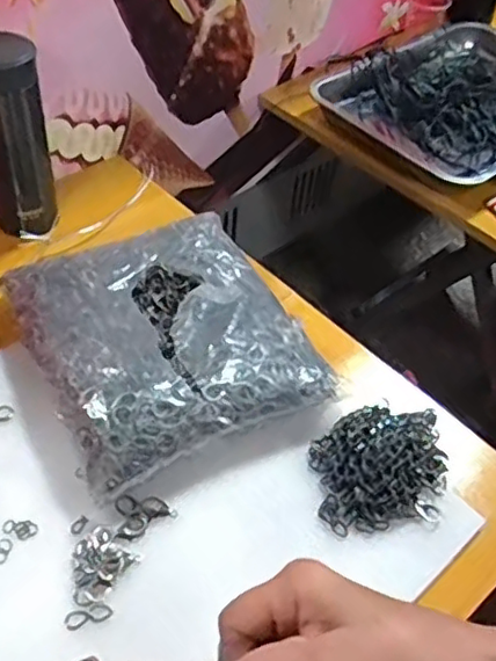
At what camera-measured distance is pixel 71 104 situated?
760 mm

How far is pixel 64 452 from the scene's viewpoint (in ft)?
1.816

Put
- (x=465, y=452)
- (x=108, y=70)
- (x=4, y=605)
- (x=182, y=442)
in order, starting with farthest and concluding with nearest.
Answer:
(x=108, y=70) → (x=465, y=452) → (x=182, y=442) → (x=4, y=605)

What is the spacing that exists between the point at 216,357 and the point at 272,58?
52.4cm

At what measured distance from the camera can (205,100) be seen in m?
0.895

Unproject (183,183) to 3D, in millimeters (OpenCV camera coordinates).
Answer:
(-88, -200, 944)

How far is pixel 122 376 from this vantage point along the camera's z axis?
1.747 ft

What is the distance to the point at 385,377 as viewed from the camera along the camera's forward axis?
0.637 metres

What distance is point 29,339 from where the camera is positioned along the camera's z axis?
589mm

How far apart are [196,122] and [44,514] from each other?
573mm

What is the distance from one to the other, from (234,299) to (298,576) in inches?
11.75

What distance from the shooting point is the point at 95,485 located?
515 millimetres

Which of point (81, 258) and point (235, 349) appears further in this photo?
point (81, 258)

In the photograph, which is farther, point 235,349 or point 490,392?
point 490,392

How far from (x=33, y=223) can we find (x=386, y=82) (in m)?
0.506

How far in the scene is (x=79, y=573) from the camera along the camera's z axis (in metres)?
0.489

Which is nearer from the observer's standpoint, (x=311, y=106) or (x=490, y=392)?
(x=311, y=106)

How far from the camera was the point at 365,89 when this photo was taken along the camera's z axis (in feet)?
3.059

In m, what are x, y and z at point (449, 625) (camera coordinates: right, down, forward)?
(0.092, 0.136, 0.324)

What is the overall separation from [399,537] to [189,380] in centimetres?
20.0

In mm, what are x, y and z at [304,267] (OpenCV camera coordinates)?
(107, -121, 1338)

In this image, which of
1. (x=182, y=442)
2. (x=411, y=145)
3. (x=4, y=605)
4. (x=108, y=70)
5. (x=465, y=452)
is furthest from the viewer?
(x=411, y=145)

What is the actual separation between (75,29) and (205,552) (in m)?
0.530
